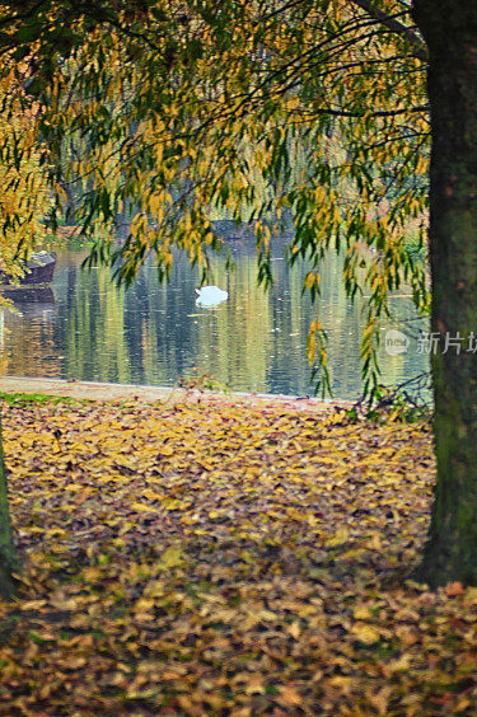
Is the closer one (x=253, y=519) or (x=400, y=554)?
(x=400, y=554)

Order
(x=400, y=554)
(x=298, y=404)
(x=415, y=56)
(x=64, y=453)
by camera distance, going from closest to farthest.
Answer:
(x=400, y=554) → (x=415, y=56) → (x=64, y=453) → (x=298, y=404)

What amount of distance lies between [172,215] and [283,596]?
486cm

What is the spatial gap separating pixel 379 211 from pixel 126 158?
2.52 metres

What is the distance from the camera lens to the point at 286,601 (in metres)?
9.52

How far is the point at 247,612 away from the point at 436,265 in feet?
6.00

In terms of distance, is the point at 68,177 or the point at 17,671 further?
the point at 68,177

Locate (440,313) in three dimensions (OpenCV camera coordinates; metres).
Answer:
(0.91, -0.20, 8.96)

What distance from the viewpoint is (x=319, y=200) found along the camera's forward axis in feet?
48.0

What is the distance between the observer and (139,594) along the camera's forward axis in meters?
10.1

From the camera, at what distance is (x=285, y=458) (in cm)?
1680

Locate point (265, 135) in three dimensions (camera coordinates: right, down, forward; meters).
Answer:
(0.18, -1.50, 13.42)

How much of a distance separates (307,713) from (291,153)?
34361 millimetres

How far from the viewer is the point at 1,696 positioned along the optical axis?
296 inches

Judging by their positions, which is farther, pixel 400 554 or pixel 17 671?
pixel 400 554

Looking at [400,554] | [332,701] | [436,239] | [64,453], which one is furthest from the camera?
[64,453]

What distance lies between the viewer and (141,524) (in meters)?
12.9

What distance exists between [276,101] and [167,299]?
51.1 metres

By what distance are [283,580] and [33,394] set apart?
14246 millimetres

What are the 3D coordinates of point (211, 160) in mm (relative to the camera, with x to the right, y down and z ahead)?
(-186, -1376, 13865)

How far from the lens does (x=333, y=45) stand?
47.6ft

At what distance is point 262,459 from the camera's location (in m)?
16.8

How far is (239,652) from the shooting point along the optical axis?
842 cm
